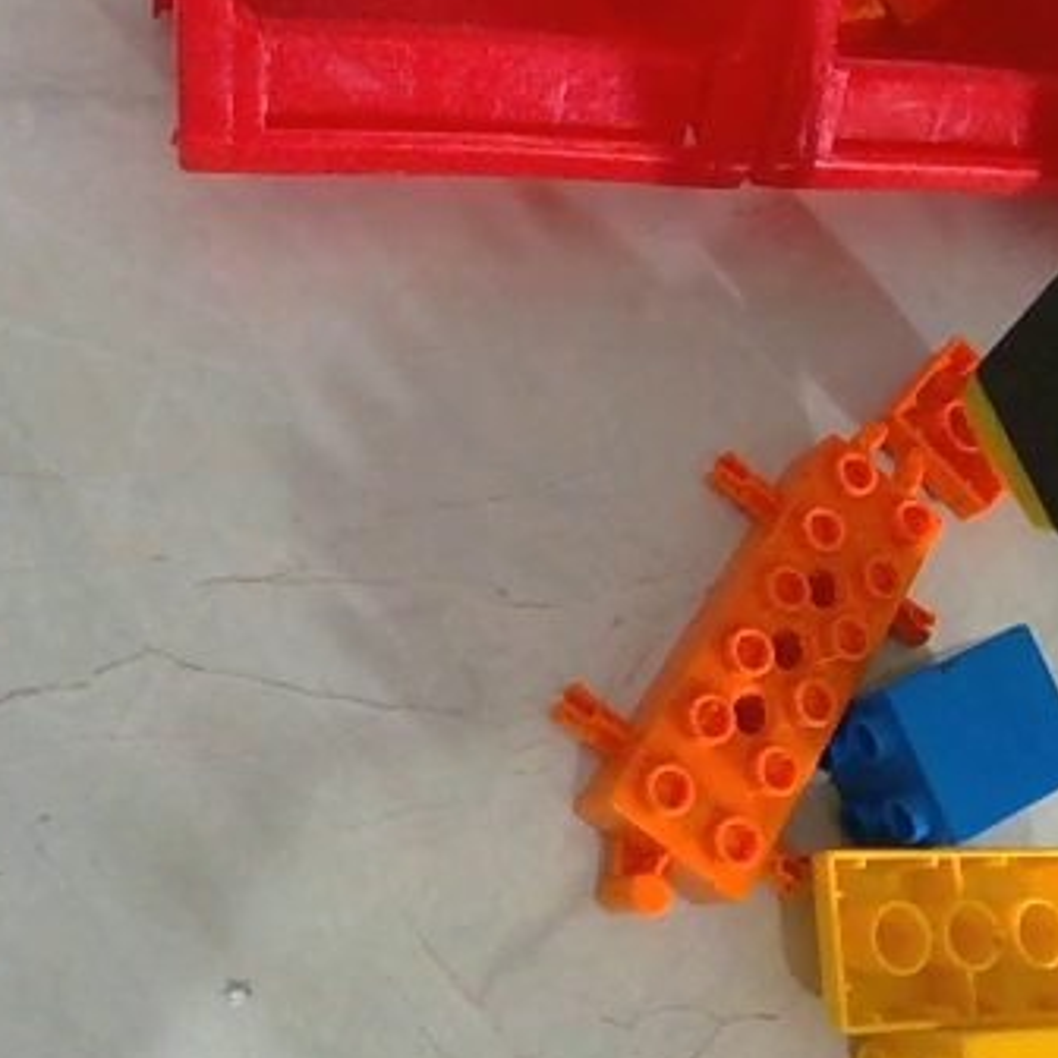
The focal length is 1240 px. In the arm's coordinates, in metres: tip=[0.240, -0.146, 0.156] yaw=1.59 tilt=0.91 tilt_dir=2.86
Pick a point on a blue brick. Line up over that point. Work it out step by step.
Blue brick: at (946, 754)
Where the gripper would land: (272, 975)
Offset right in the picture ≈ 0.119 m
Offset up in the picture ≈ 0.038 m
Picture right, in the arm's axes = (cos(yaw), sin(yaw)) = (cos(1.59), sin(1.59)) = (-0.019, 1.000)
Picture up, in the arm's axes = (-sin(yaw), cos(yaw)) = (-1.000, -0.019)
Move = offset right × picture right + offset up × picture up = 0.119 × (-0.019, 1.000) + 0.038 × (-1.000, -0.019) = (-0.040, 0.118) m
Target = tip + move = (0.240, -0.146) + (-0.040, 0.118) = (0.200, -0.028) m
Length of the move = √((-0.040)² + 0.118²) = 0.125 m
Lined up already (within 0.02 m)? 0.125 ≥ 0.02, so no
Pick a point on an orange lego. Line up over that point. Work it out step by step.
Orange lego: at (930, 417)
Where the gripper would land: (272, 975)
Offset right in the picture ≈ 0.138 m
Offset up in the picture ≈ 0.118 m
Picture right, in the arm's axes = (cos(yaw), sin(yaw)) = (cos(1.59), sin(1.59)) = (-0.019, 1.000)
Picture up, in the arm's axes = (-sin(yaw), cos(yaw)) = (-1.000, -0.019)
Move = offset right × picture right + offset up × picture up = 0.138 × (-0.019, 1.000) + 0.118 × (-1.000, -0.019) = (-0.121, 0.136) m
Target = tip + move = (0.240, -0.146) + (-0.121, 0.136) = (0.119, -0.010) m
Length of the move = √((-0.121)² + 0.136²) = 0.182 m
Lined up already (within 0.02 m)? 0.182 ≥ 0.02, so no
